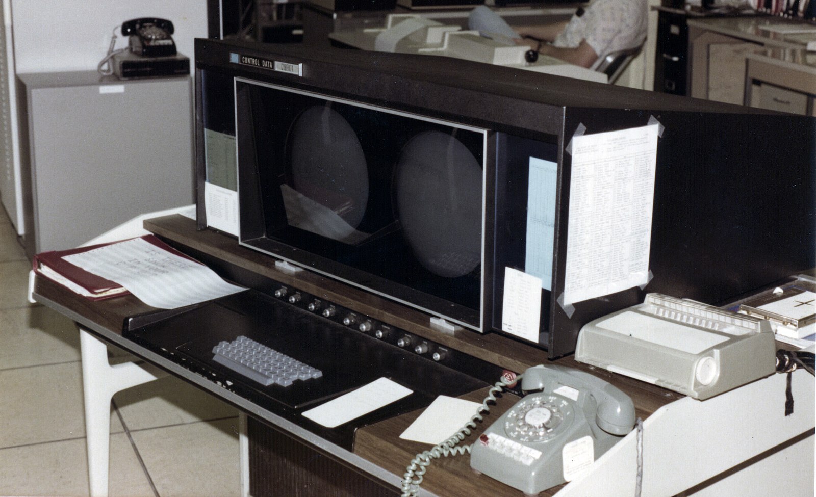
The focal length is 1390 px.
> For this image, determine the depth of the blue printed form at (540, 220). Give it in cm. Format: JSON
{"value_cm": 266.5}
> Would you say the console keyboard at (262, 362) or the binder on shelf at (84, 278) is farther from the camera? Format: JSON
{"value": "binder on shelf"}
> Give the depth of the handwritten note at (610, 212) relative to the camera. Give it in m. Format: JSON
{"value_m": 2.677}
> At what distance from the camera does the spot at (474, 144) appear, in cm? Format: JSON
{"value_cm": 276.1}
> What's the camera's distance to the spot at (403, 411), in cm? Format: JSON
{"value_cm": 271.0}
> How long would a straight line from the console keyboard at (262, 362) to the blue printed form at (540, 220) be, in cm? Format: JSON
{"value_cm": 68.7}
